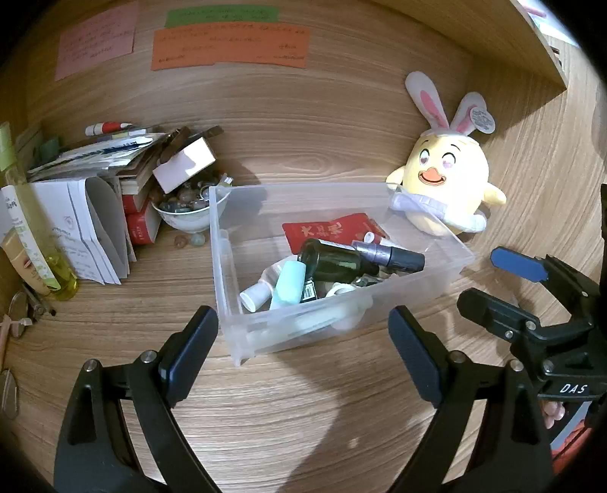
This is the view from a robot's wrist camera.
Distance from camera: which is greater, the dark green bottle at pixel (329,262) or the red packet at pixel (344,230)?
the red packet

